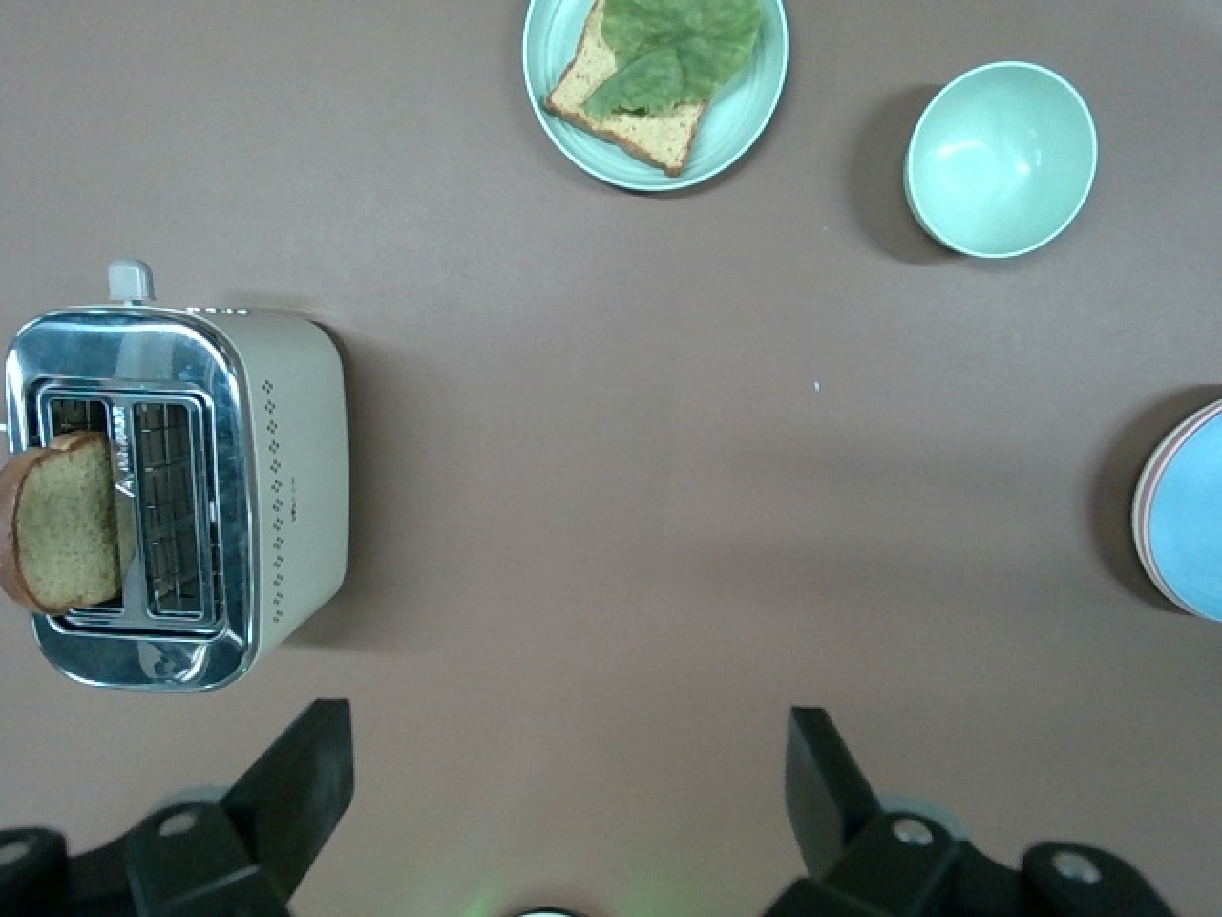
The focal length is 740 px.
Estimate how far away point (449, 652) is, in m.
0.66
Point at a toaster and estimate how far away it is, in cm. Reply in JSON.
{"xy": [218, 402], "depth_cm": 44.9}
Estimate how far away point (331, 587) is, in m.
0.61
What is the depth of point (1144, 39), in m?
0.56
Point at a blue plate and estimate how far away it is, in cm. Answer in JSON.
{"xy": [1177, 507], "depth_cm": 58.7}
